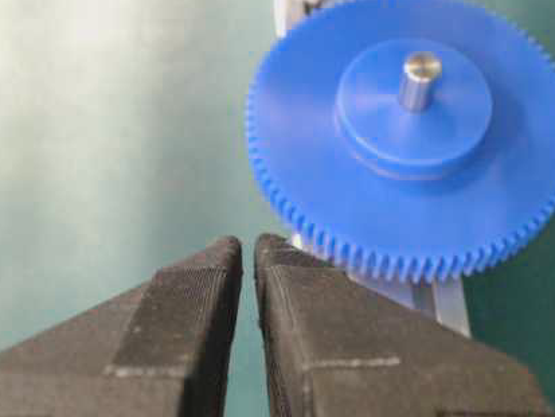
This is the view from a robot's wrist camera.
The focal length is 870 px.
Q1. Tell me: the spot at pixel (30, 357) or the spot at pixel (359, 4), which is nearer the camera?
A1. spot at pixel (30, 357)

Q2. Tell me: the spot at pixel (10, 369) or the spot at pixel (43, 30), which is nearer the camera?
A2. spot at pixel (10, 369)

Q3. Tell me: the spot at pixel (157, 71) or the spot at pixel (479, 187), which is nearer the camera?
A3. spot at pixel (479, 187)

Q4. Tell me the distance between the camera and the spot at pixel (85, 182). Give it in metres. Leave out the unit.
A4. 0.363

